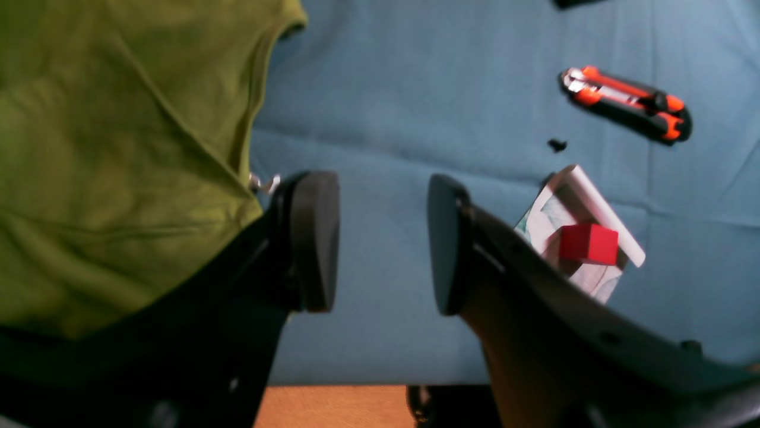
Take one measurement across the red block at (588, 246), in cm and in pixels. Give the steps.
Real size ≈ 3.2 cm
Edge pixels: (587, 262), (590, 223)
Size in pixels = sqrt((590 - 587)^2 + (262 - 223)^2) = 39 px
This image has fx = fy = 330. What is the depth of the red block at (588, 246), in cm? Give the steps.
Distance = focal length * real size / size in pixels = 330 * 3.2 / 39 = 27.1 cm
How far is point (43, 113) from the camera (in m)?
0.18
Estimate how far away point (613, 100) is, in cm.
30.5
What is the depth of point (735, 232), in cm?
36.6
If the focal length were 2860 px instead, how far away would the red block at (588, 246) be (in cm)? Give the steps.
Distance = focal length * real size / size in pixels = 2860 * 3.2 / 39 = 234.7 cm
